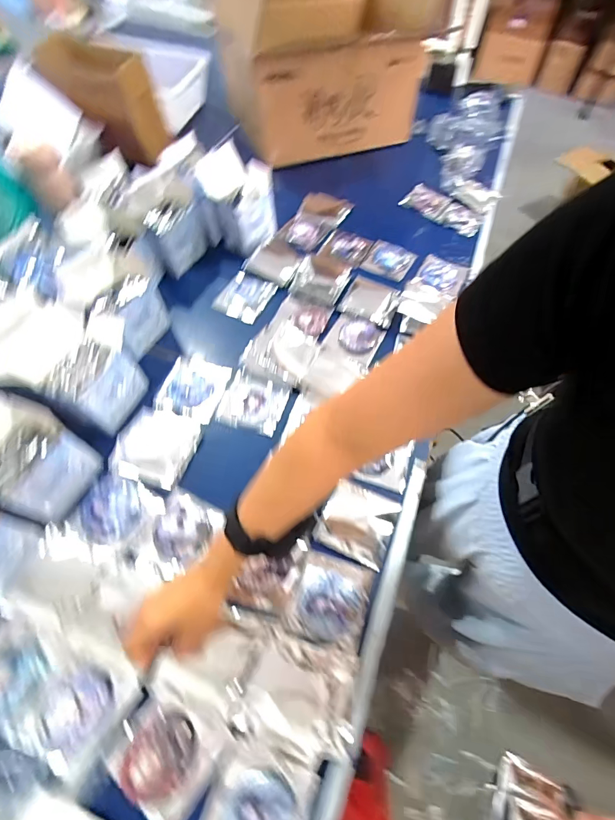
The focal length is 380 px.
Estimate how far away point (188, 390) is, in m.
0.62
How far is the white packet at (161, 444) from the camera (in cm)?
56.4
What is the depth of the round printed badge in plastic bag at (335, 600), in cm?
48.0
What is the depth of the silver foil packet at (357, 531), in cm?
53.6
